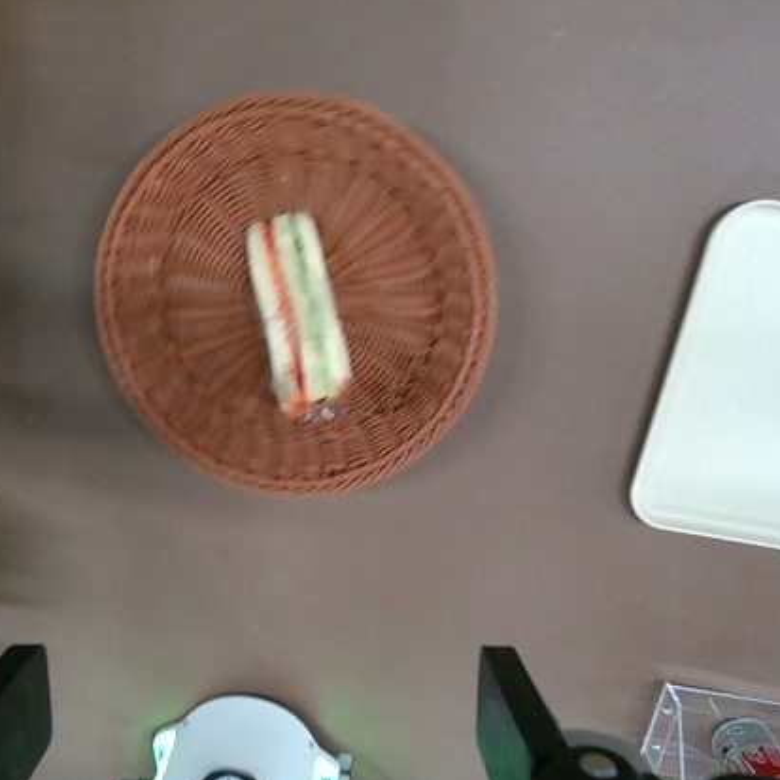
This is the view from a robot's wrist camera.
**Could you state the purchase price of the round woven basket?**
The price of the basket cannot be determined from the photo.

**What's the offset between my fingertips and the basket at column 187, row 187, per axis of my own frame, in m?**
left: 0.086 meters / up: 0.161 meters / forward: 0.411 meters

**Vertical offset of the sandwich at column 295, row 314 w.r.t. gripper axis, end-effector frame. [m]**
up: 0.069 meters

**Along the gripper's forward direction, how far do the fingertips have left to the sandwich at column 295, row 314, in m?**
roughly 0.350 meters

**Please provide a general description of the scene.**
A sandwich lies in a round woven basket on a plain brownish-grey surface, with a flat tray partly visible to the right. A clear container holding a can is in the lower right corner. Dark gripper parts and a pale, rounded device appear along the bottom edge.

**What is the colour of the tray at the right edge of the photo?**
White

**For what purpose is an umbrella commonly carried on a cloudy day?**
An umbrella is commonly carried to keep a person dry should it begin to rain.

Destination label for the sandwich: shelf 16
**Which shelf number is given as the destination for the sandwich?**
The destination given for the sandwich is shelf 16.

